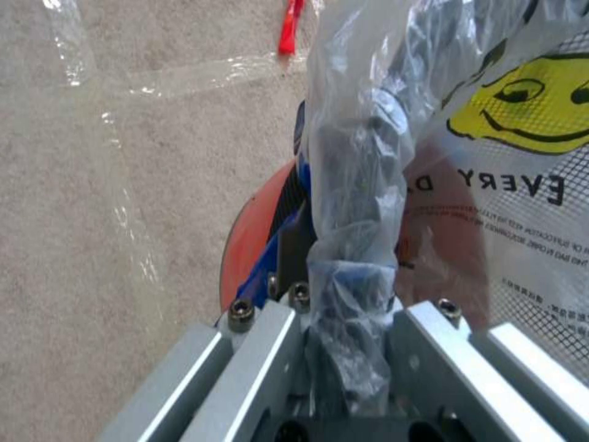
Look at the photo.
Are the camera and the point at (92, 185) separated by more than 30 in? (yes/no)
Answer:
no
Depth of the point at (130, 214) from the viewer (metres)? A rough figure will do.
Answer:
0.45 m
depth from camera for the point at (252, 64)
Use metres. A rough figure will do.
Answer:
0.62 m
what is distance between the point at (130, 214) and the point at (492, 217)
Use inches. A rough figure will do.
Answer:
18 in
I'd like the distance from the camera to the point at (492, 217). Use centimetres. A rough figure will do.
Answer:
19 cm
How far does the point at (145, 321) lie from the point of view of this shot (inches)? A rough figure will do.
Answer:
17 in
